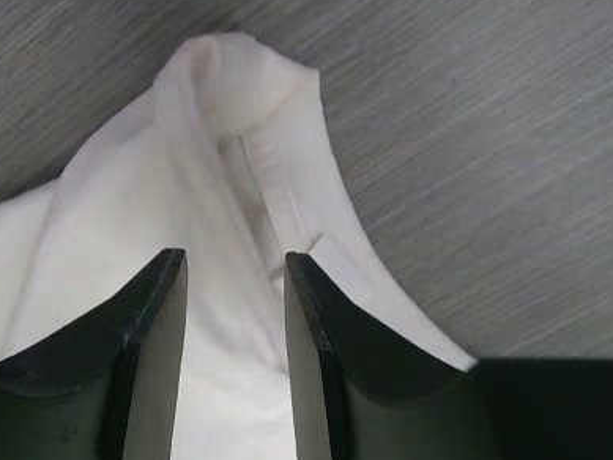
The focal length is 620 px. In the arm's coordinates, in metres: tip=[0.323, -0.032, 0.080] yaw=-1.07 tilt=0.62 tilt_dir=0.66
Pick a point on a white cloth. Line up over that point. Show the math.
White cloth: pixel (215, 167)
Spot straight below the gripper: (255, 198)
Error right in the picture ≈ -0.012 m
Error up in the picture ≈ 0.011 m
Picture right, in the arm's axes = (cos(yaw), sin(yaw)) = (cos(-1.07), sin(-1.07)) = (0.480, -0.877)
Picture up, in the arm's axes = (-sin(yaw), cos(yaw)) = (0.877, 0.480)
Move = error right × picture right + error up × picture up = -0.012 × (0.480, -0.877) + 0.011 × (0.877, 0.480) = (0.004, 0.016) m
New position = tip + move = (0.323, -0.032) + (0.004, 0.016) = (0.327, -0.016) m
Length of the move = √(0.004² + 0.016²) = 0.016 m
Already lined up (within 0.02 m)? 0.016 < 0.02, so yes
